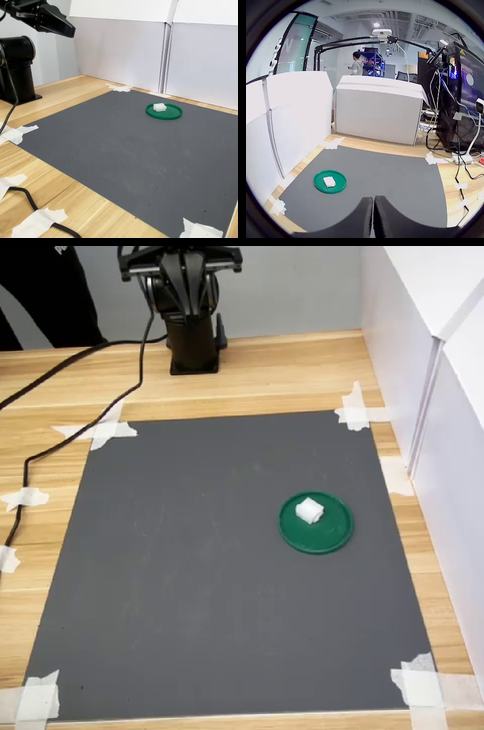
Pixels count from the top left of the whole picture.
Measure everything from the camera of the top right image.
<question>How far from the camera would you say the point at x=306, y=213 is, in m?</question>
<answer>Approximately 0.181 m.</answer>
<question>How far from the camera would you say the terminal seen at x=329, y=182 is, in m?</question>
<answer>Approximately 0.288 m.</answer>
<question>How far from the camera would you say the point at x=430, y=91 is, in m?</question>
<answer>Approximately 0.576 m.</answer>
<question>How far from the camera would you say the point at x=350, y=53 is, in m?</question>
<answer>Approximately 4.299 m.</answer>
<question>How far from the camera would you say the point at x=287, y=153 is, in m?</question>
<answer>Approximately 0.301 m.</answer>
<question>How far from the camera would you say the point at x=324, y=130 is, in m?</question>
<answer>Approximately 0.528 m.</answer>
